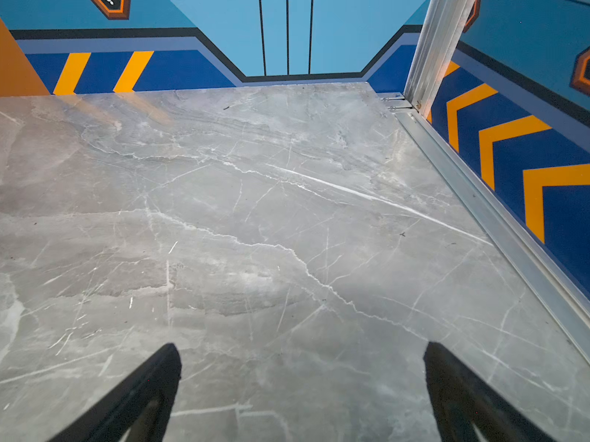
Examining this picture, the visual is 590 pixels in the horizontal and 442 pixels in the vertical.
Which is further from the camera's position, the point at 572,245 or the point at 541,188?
the point at 541,188

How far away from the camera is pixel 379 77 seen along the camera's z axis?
0.426 metres

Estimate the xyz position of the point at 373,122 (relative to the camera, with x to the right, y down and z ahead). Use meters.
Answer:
(0.110, -0.130, 0.345)

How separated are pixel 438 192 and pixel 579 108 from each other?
0.142 m

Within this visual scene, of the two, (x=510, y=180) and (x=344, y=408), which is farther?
(x=510, y=180)

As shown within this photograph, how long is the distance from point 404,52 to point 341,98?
13.7 cm

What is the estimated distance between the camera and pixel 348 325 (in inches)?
6.87

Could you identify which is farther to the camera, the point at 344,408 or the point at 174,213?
the point at 174,213

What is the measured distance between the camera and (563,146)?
242 mm

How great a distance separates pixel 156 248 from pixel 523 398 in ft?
0.895

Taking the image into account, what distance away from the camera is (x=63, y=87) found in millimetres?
374

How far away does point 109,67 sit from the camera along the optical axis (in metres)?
0.363

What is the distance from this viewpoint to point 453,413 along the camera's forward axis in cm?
8.0

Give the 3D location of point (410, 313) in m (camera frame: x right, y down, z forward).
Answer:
(0.083, 0.063, 0.180)

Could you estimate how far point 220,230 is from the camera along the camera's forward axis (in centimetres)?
22.4

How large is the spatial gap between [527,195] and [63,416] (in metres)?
0.442

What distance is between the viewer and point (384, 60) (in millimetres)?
407
